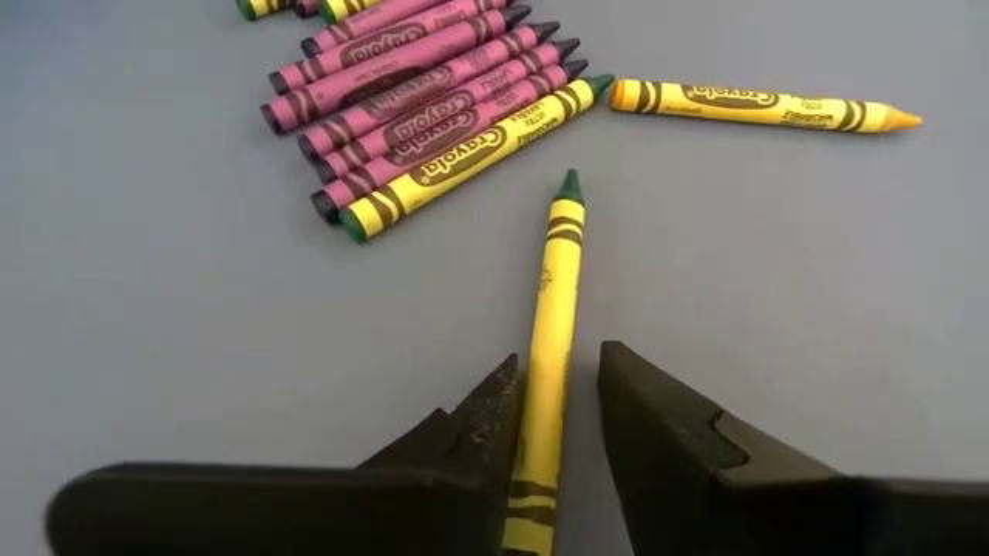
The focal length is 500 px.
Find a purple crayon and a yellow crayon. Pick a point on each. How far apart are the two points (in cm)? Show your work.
Purple crayon: pixel (461, 125), depth ≈ 11.2 cm
Yellow crayon: pixel (699, 101), depth ≈ 11.9 cm
Difference across the image ≈ 5.7 cm
Depth difference = 11.9 - 11.2 = 0.7 cm
Total distance = √(difference across the image² + depth difference²) = √(5.7² + 0.7²) = 5.7 cm
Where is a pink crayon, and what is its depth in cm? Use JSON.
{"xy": [421, 118], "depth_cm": 11.2}
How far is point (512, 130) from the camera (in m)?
0.112
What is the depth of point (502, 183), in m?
0.111
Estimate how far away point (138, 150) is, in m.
0.107
